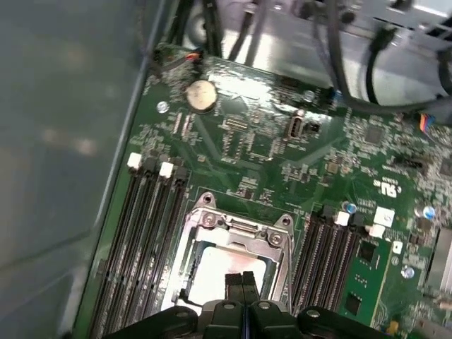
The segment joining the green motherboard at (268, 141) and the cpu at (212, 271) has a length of 9.4 cm.
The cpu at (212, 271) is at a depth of 18.2 cm.
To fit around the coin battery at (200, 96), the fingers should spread 2.1 cm.
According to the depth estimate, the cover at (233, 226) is 18.5 cm from the camera.
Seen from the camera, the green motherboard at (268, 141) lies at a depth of 19.3 cm.
